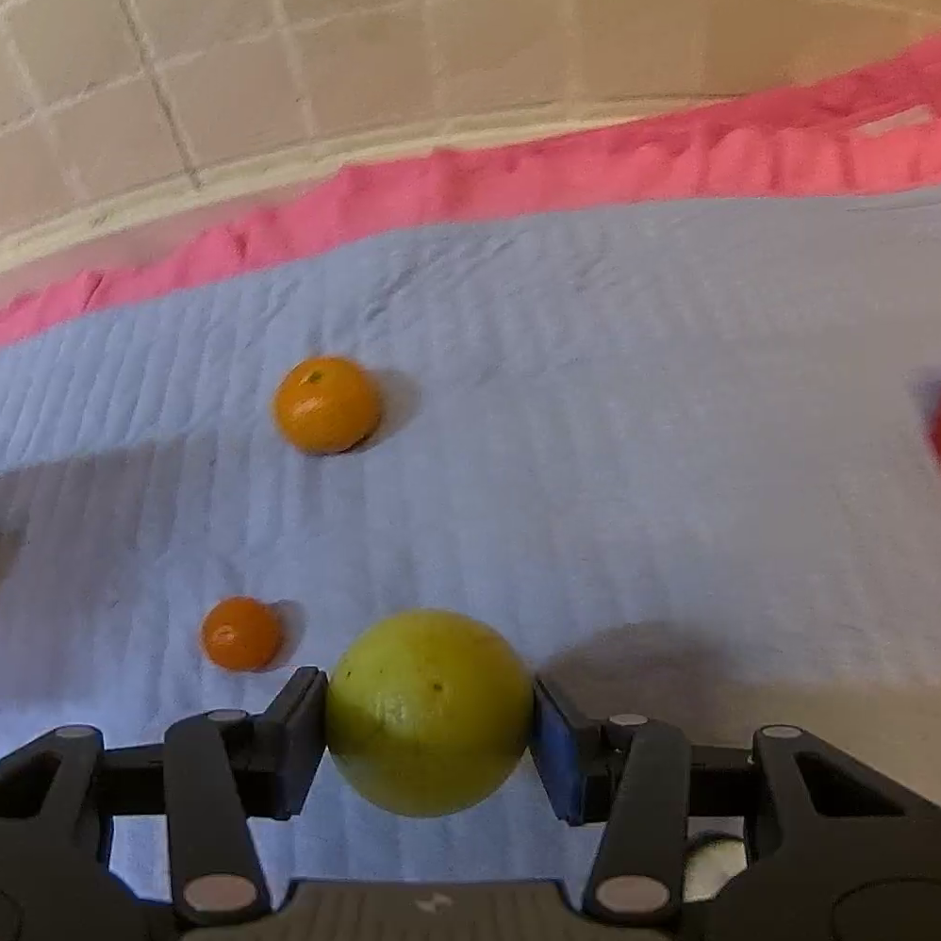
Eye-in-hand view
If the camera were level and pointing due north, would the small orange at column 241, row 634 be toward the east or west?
west
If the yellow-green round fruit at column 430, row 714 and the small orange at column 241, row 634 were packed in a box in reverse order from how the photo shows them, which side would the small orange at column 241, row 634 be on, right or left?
right
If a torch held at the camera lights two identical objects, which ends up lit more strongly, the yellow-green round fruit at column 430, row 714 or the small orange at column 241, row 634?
the yellow-green round fruit
